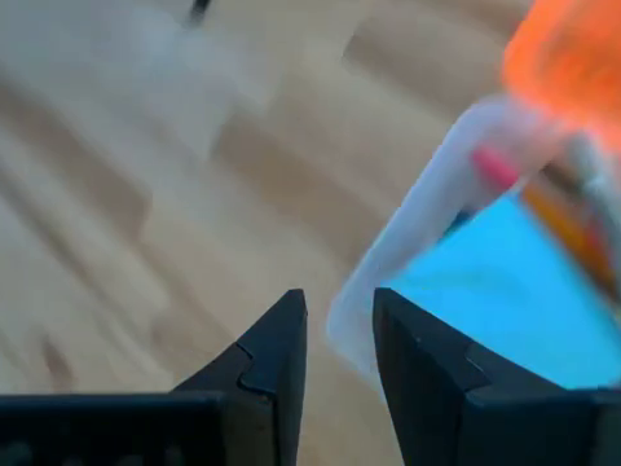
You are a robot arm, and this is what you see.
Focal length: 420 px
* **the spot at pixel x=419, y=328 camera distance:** 8 centimetres
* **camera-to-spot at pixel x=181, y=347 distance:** 27 centimetres
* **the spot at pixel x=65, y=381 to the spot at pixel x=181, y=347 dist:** 11 centimetres
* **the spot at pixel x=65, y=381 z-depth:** 31 centimetres
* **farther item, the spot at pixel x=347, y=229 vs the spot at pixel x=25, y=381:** The spot at pixel x=25, y=381
